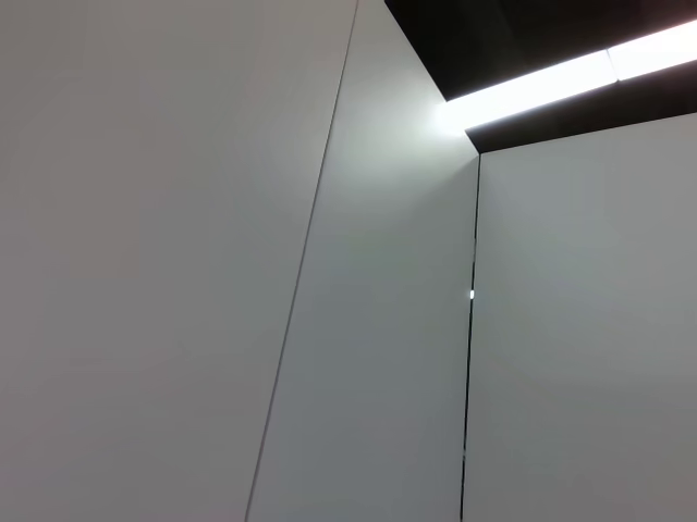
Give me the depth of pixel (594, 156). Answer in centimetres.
Maybe 110.1 cm.
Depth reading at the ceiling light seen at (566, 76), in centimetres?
Depth: 248.1 cm.
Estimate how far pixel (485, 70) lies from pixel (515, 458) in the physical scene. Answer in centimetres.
Around 219.6 cm.
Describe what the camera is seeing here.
The view is mostly filled by large, plain, pale grey panels that meet at narrow seams. At the upper right, a bright white strip of light runs across a dark area above the panels. No gripper fingers or loose objects are visible.
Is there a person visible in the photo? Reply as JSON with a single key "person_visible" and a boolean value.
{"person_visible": false}
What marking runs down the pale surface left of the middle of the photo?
A thin, straight, slanted grey line runs down it, like a seam between two panels.
